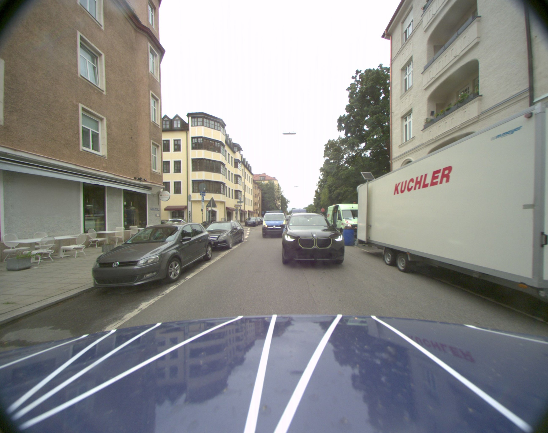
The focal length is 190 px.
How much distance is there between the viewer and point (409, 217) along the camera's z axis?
4.85 m

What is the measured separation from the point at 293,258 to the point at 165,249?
11.2 feet

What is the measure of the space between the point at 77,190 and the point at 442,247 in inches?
530

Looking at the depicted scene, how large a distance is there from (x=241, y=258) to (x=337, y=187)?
26.0 meters

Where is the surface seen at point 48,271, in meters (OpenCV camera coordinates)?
(-7.06, 1.66, 5.99)

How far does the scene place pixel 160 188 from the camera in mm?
13873

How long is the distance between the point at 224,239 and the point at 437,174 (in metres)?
8.10

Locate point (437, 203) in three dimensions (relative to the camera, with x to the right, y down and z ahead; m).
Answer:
(3.33, -0.31, 3.94)

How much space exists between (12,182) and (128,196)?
7.68 meters

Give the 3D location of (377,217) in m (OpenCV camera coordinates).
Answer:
(3.52, -0.04, 6.59)

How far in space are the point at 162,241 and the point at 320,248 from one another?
5.19 meters

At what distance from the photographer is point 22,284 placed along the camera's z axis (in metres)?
4.89

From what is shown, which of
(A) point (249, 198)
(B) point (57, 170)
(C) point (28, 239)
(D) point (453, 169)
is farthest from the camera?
(A) point (249, 198)

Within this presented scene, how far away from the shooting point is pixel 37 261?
6.47 m

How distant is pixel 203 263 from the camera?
6.87 meters

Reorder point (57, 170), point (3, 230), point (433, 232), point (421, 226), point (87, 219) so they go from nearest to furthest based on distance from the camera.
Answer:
point (433, 232) → point (421, 226) → point (3, 230) → point (57, 170) → point (87, 219)

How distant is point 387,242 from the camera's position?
5.91m

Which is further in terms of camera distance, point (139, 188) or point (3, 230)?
point (139, 188)

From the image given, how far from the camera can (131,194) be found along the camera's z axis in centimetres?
1282

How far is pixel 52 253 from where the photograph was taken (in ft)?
24.0

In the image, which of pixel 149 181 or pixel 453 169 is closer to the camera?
pixel 453 169

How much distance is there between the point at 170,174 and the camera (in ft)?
95.2

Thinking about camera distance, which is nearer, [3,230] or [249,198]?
[3,230]
